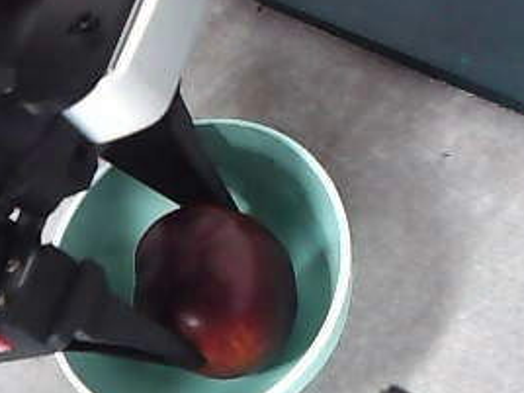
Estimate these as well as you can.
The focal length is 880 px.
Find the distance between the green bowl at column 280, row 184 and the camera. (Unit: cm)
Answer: 33.7 cm
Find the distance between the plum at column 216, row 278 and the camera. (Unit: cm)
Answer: 29.1 cm
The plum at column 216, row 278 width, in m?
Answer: 0.062 m
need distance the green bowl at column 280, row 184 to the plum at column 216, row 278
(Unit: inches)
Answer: 2.5 in
